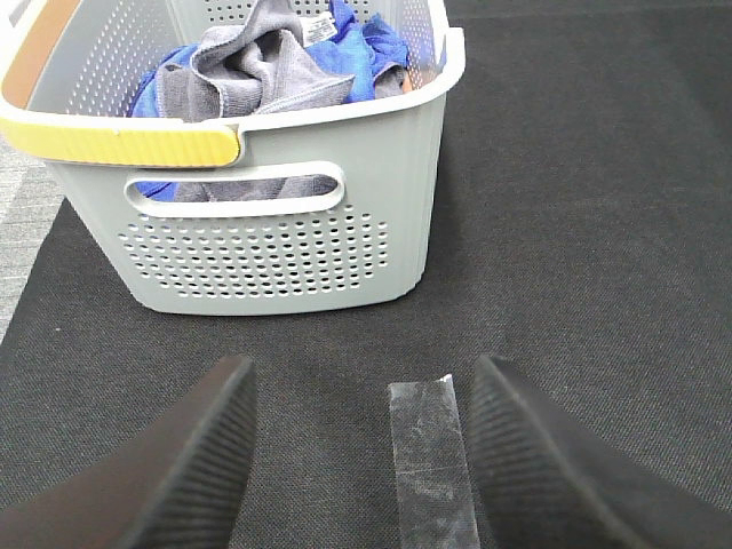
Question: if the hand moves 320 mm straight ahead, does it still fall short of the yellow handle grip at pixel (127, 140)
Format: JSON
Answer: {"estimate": false}

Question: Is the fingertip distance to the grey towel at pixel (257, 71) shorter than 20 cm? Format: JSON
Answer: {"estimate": false}

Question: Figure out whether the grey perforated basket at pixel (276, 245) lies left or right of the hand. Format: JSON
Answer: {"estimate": "left"}

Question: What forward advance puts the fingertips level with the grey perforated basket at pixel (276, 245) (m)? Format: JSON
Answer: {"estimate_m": 0.234}

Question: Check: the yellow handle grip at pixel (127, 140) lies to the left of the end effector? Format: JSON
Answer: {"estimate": true}

